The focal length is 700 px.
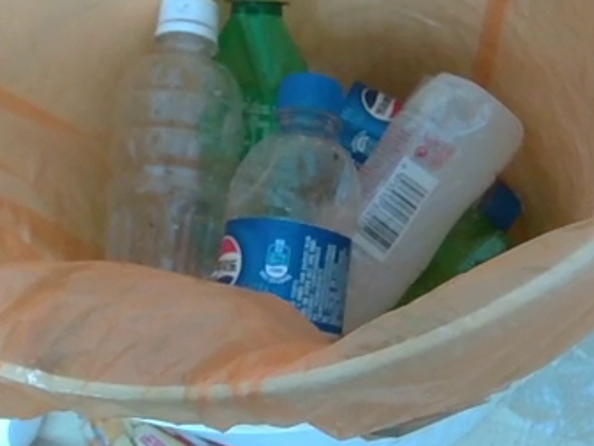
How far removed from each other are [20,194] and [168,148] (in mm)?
67

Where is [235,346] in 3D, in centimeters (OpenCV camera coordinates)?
(-1.2, 2.4, 13.3)

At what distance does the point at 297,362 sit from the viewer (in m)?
0.13

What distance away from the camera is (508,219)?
37.8 centimetres

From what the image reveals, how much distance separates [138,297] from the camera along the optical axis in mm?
147

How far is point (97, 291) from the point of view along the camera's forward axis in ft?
0.48

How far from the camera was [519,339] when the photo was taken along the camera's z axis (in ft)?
0.42

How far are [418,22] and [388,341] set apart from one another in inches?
10.83

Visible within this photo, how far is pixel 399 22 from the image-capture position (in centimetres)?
36.9

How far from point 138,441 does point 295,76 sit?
0.21m

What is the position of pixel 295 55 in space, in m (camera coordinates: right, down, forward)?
(-0.001, -0.083, 0.344)

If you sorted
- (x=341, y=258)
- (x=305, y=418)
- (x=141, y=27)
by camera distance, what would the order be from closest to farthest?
(x=305, y=418), (x=341, y=258), (x=141, y=27)

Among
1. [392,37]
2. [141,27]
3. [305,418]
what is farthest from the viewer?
[392,37]

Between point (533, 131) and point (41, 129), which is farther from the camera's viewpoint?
point (533, 131)

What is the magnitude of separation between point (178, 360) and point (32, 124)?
0.21 meters

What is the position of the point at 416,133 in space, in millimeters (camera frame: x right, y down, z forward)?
(55, -42, 326)

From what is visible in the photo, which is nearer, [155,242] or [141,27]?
[155,242]

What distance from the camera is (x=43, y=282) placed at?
0.487ft

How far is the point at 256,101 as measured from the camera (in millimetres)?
334

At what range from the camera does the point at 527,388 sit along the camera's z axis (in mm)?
402

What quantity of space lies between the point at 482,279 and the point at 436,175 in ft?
0.67

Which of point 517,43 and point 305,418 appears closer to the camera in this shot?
point 305,418

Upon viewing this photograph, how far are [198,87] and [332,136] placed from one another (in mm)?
67
